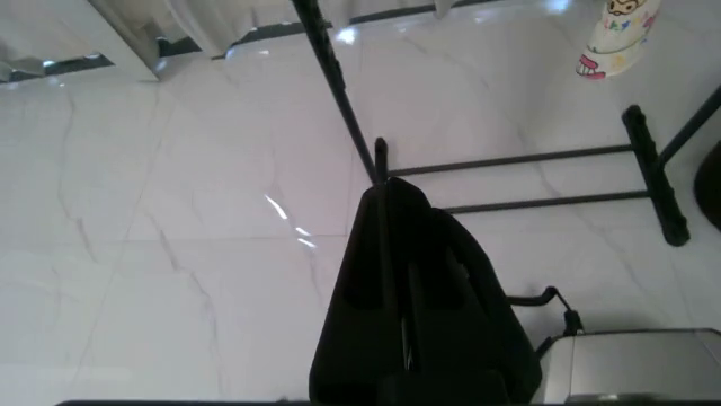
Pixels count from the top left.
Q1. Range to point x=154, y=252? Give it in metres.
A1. Its depth is about 1.213 m.

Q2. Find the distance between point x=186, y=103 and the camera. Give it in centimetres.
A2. It's about 149.8 cm away.

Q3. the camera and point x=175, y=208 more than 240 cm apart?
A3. no

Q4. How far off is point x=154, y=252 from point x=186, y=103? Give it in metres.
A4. Estimated: 0.645 m.

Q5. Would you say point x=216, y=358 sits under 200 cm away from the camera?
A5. yes

